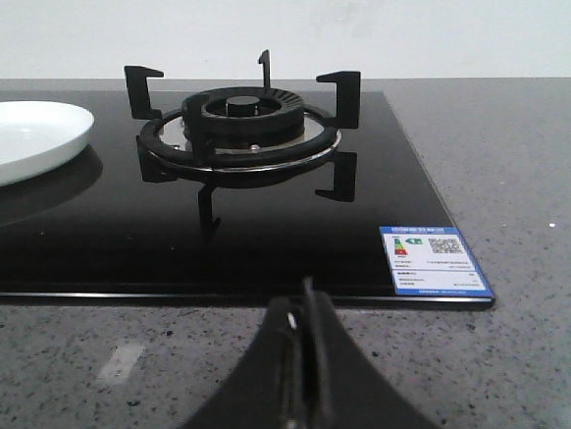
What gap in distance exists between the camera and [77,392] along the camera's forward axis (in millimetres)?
194

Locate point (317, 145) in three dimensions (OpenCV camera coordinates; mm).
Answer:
(26, -56, 395)

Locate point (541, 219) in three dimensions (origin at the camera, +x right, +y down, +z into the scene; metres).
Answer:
(0.166, 0.003, 0.315)

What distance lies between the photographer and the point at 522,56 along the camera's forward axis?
663 millimetres

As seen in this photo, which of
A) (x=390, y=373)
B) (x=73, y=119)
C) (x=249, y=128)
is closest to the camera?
(x=390, y=373)

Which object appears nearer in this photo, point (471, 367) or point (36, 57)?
point (471, 367)

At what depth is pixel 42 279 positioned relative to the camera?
0.253 metres

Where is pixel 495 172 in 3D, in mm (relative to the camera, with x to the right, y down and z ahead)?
(168, -34, 384)

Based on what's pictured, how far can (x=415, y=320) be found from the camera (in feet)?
0.749

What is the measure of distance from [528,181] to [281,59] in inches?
16.23

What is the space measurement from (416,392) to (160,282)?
5.24 inches

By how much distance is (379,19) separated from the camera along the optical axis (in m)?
0.646

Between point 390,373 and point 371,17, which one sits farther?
point 371,17

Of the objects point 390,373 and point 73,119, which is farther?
point 73,119

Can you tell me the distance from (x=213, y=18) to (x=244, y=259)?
1.612 feet

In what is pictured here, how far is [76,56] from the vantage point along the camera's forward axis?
686 mm

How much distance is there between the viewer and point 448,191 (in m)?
0.352

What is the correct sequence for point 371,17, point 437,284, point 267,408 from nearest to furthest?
point 267,408 < point 437,284 < point 371,17

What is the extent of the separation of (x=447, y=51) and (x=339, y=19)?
0.157 metres

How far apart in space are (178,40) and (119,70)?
98 millimetres

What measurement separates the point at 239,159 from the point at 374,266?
0.154 meters

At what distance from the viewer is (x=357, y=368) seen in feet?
0.266

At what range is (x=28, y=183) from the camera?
1.167ft
